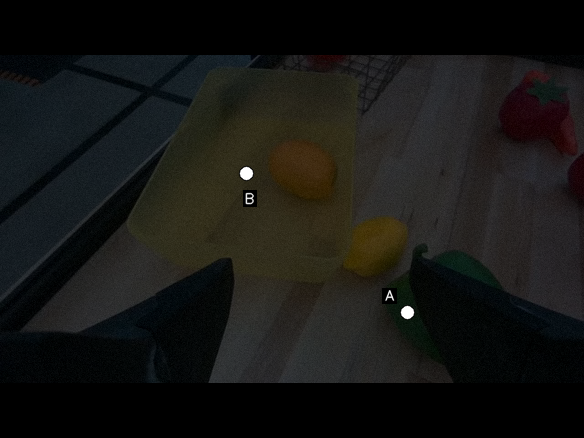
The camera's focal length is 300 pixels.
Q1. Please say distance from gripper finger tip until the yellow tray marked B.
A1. Close to 10.8 inches.

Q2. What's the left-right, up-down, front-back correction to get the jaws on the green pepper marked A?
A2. That's 2.9 inches right, 3.3 inches down and 3.5 inches forward.

